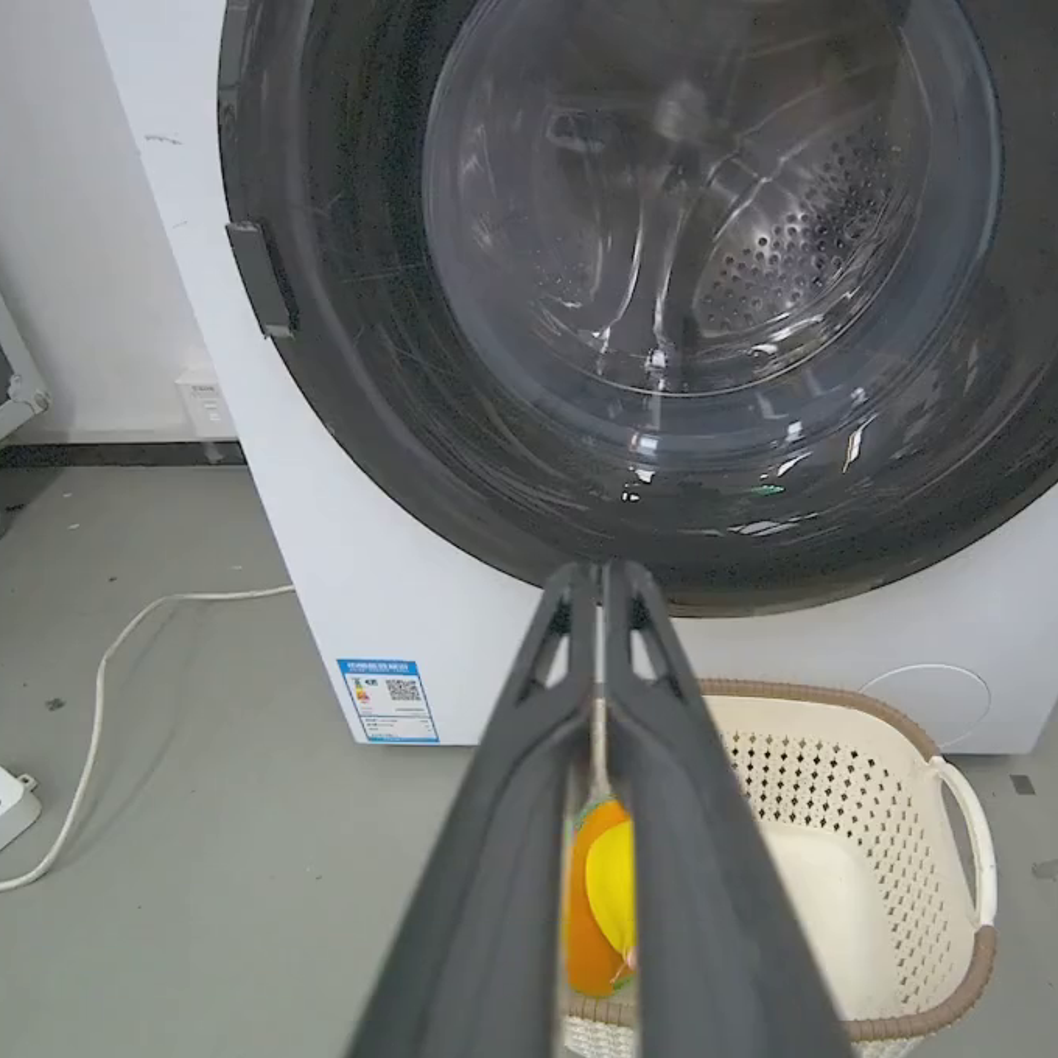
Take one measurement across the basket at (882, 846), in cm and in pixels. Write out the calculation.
Physical size ~ 22.9 cm
Opposite edges: (815, 688), (956, 1018)
Size in pixels = sqrt((956 - 815)**2 + (1018 - 688)**2) = 359 px
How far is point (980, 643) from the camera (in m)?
0.57
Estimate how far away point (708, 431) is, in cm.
50.3
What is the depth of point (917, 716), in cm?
62.9
